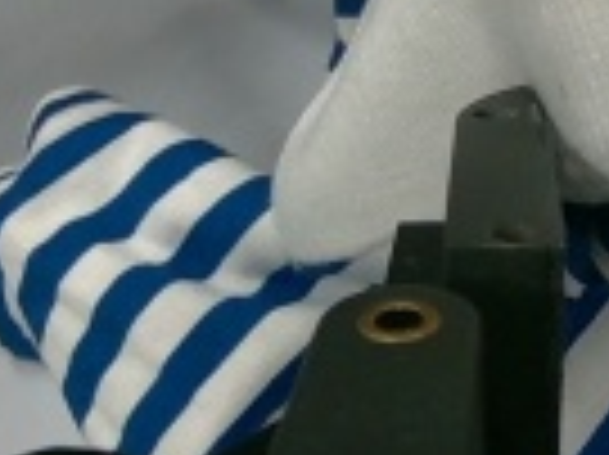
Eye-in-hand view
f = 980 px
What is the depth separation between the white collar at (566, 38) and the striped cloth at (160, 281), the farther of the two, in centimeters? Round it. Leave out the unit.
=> 10
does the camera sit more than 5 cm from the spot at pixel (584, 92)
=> yes
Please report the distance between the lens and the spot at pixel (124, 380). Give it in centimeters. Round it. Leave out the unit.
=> 19
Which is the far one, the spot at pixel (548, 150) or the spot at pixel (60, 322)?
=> spot at pixel (60, 322)
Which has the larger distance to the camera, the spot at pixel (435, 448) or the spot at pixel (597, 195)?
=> spot at pixel (597, 195)
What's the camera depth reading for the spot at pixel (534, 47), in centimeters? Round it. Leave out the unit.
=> 10
